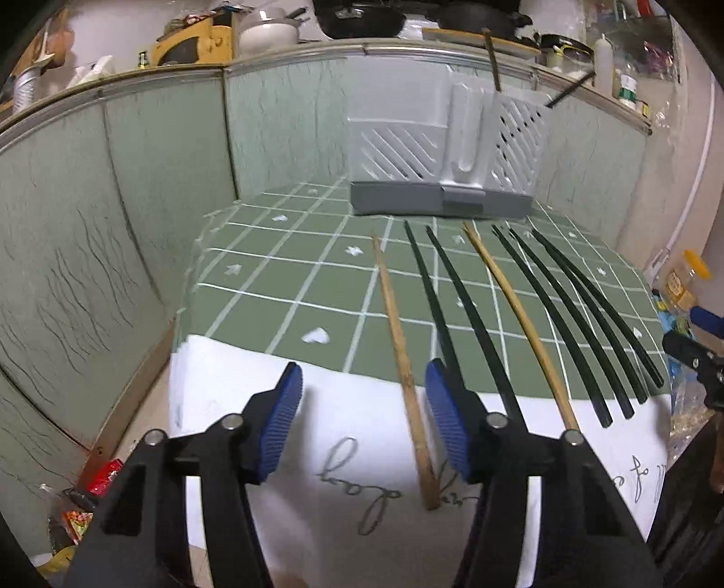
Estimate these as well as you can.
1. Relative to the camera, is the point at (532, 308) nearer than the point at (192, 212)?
Yes.
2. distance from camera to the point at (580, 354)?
About 15.8 cm.
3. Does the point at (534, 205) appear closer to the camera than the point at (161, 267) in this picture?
Yes.
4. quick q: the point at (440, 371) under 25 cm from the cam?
Yes.
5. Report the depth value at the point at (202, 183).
About 68.4 cm.
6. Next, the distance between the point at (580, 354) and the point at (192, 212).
About 89.0 cm.
